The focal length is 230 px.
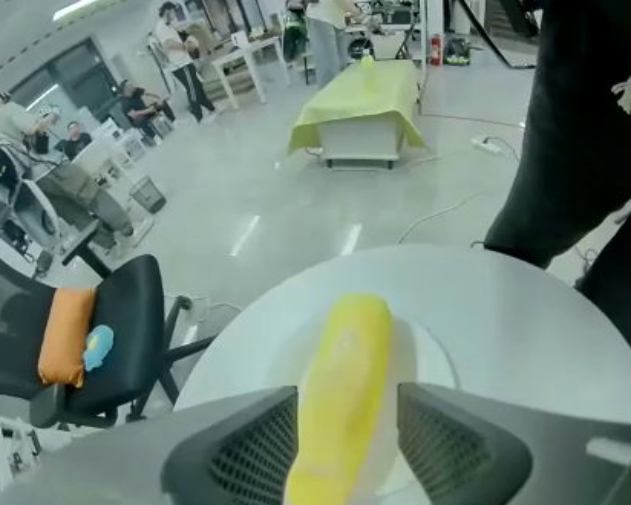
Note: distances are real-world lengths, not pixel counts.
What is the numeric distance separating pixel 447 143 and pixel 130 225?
258.1 cm

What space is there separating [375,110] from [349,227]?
601 mm

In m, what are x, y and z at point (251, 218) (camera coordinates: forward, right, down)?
(1.409, -0.389, -0.212)

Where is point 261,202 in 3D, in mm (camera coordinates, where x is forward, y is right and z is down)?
(1471, -348, -319)

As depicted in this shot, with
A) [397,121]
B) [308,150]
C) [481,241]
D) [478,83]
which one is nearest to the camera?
[481,241]

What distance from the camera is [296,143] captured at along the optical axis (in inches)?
55.41

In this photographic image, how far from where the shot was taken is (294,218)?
1306 millimetres

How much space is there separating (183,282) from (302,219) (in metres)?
0.775

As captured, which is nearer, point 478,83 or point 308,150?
point 308,150

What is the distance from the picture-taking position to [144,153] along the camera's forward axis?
124.11 inches

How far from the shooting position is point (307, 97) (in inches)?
99.31

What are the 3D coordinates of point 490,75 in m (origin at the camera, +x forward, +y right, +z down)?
(2.144, 2.195, -2.384)

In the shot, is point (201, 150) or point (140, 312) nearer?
point (140, 312)

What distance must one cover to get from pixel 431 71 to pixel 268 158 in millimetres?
2556

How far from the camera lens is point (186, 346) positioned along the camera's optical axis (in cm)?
83.1

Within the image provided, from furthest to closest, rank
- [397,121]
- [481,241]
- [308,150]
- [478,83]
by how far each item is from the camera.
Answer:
[478,83] > [308,150] > [397,121] > [481,241]

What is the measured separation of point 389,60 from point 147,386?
2.407m

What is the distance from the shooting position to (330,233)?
1170 millimetres

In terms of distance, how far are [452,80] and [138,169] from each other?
13.653 ft

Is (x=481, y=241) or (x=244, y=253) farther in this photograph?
(x=244, y=253)

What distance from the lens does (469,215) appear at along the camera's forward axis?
1.021m

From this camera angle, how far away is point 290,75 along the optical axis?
338.8cm

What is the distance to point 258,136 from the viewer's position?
83.49 inches
